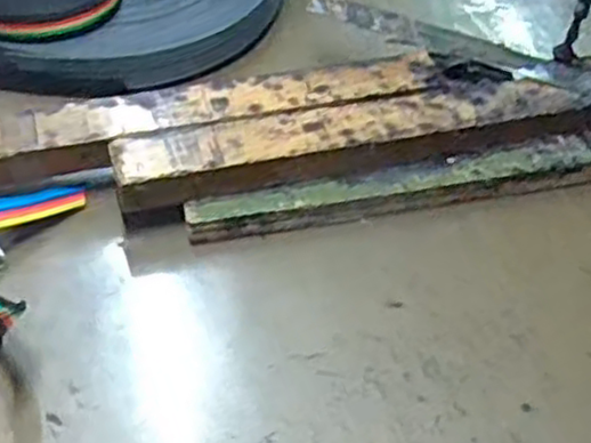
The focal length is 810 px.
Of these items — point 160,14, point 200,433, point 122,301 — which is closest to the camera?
point 200,433

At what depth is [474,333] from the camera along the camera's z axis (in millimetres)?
437

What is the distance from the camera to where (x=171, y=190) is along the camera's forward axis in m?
0.45

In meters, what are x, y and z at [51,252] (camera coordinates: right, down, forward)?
(-0.136, 0.018, 0.461)

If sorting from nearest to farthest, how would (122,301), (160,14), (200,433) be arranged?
(200,433), (122,301), (160,14)

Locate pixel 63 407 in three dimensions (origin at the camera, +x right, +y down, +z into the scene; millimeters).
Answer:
(-112, 90, 399)

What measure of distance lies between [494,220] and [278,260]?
0.447ft

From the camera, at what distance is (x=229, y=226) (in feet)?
1.54

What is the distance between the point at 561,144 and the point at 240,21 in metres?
0.25

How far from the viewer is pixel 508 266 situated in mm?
469

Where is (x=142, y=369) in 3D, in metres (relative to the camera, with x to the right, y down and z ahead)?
(-0.077, 0.075, 0.414)

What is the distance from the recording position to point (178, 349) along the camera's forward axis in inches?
16.59

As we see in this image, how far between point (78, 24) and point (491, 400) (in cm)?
39.2

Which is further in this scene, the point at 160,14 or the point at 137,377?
the point at 160,14

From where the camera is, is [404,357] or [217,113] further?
[217,113]

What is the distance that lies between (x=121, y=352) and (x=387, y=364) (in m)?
0.14

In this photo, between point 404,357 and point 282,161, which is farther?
point 282,161

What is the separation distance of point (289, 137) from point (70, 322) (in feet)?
0.52

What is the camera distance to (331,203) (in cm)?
48.1

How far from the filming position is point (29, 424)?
1.283 feet

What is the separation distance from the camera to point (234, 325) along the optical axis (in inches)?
16.86

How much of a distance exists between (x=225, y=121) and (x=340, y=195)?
81mm

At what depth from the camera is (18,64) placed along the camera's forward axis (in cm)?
57.7
